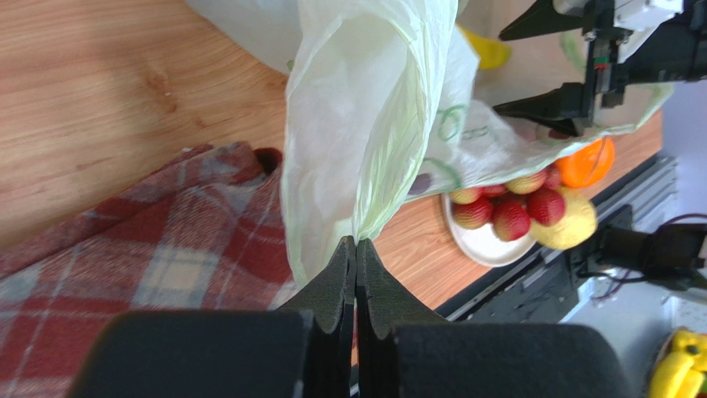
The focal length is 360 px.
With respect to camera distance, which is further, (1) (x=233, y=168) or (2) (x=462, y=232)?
(2) (x=462, y=232)

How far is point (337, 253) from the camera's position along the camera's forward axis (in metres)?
0.13

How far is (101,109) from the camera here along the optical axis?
0.725ft

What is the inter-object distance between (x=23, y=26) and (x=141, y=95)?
63mm

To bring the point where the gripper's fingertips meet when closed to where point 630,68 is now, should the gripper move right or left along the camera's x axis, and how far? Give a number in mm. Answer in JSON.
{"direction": "right", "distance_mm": 184}

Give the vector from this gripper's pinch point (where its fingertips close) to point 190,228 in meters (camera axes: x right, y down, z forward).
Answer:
(-0.106, -0.003, 0.078)

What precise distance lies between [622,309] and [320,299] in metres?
0.78

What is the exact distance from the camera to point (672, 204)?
73.1 cm

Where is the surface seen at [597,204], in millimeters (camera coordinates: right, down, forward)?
(393, 4, 584)

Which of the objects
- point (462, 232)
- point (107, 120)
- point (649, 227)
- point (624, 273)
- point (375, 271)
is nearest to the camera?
point (375, 271)

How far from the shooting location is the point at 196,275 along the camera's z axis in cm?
24.2

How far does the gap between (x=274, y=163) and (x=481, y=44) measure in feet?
0.80

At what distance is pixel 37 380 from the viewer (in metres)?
0.20

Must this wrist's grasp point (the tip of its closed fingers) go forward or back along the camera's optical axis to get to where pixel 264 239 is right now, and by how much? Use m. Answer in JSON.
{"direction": "forward", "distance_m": 0.076}

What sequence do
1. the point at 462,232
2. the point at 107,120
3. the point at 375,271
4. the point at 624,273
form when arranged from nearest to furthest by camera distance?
1. the point at 375,271
2. the point at 107,120
3. the point at 462,232
4. the point at 624,273

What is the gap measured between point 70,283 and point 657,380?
96.4cm

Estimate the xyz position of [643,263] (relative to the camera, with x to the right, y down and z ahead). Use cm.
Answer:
(40.5, 8.7, 50.4)

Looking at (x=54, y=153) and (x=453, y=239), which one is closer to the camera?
(x=54, y=153)

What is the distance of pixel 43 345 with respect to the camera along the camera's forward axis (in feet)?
0.65

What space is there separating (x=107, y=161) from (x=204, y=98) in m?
0.07

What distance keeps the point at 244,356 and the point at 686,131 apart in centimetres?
92.1

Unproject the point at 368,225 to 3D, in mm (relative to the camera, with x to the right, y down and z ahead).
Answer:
(4, 9, 139)

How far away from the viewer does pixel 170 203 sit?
21.6 centimetres

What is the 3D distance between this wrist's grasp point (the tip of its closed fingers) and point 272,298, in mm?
145

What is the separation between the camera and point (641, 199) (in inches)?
25.54

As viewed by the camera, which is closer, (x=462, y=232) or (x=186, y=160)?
(x=186, y=160)

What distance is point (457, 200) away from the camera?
13.85 inches
